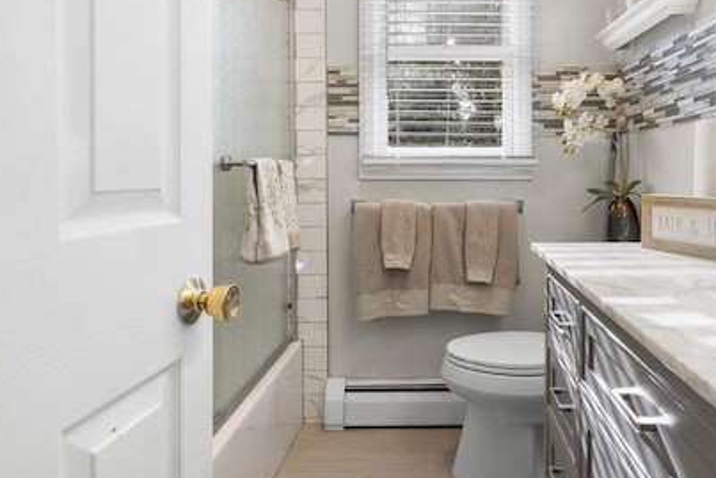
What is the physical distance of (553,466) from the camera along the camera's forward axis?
154 centimetres

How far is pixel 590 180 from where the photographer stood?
2.55 m

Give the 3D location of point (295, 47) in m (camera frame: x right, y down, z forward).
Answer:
(-0.25, -0.78, 2.61)

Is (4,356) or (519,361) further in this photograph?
(519,361)

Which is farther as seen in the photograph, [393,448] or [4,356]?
[393,448]

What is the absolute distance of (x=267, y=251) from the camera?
6.35 feet

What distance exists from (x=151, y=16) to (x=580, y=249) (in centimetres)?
112

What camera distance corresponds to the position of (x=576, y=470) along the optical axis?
1268mm

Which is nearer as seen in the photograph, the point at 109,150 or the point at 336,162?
the point at 109,150

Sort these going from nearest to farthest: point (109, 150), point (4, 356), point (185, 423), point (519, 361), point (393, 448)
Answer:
1. point (4, 356)
2. point (109, 150)
3. point (185, 423)
4. point (519, 361)
5. point (393, 448)

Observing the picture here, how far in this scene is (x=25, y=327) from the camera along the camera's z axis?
1.88 feet

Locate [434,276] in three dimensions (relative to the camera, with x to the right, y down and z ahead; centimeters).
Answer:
(31, 15, 258)

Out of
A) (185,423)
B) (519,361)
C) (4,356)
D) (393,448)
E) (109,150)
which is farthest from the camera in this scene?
(393,448)

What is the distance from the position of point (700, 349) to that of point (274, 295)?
191 cm

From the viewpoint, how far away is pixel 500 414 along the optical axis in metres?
2.06

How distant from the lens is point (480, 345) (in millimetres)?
2198

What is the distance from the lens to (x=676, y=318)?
32.3 inches

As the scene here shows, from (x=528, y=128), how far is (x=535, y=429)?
117cm

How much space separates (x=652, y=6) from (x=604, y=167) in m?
0.88

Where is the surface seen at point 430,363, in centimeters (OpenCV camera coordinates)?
(31, 51, 270)

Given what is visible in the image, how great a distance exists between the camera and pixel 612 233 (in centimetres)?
227

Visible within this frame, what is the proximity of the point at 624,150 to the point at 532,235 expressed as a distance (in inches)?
20.1

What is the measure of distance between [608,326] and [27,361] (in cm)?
80
